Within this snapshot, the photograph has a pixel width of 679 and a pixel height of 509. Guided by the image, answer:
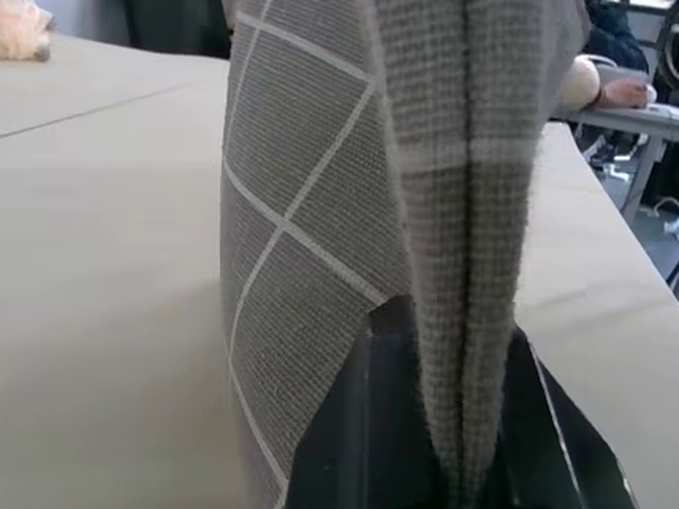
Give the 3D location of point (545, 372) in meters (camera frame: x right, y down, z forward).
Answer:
(0.024, 0.014, 0.070)

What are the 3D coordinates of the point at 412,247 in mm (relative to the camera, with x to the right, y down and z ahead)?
(7, -1, 63)

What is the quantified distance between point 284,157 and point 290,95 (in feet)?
0.05

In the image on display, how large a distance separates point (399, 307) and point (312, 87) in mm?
68

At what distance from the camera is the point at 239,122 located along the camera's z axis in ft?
0.49

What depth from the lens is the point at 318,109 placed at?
5.20 inches

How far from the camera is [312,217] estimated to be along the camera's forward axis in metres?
0.12

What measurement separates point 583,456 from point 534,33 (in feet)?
0.14

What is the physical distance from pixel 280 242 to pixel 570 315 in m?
0.20

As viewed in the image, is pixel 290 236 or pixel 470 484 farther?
pixel 290 236

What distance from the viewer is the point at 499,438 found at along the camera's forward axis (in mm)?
60

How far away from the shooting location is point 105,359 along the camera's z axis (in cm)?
20.3

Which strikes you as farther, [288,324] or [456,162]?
[288,324]

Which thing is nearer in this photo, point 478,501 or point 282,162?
point 478,501

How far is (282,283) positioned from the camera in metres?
0.12

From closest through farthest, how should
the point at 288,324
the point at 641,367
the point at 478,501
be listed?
the point at 478,501 → the point at 288,324 → the point at 641,367

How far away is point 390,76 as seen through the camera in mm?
63

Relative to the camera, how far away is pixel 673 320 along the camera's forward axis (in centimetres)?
29.1

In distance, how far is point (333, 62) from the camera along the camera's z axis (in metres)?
0.13

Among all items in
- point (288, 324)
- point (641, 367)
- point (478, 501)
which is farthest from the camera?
point (641, 367)

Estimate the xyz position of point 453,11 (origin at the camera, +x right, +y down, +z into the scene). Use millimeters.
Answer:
(11, -24, 61)

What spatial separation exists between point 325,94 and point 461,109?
0.248ft
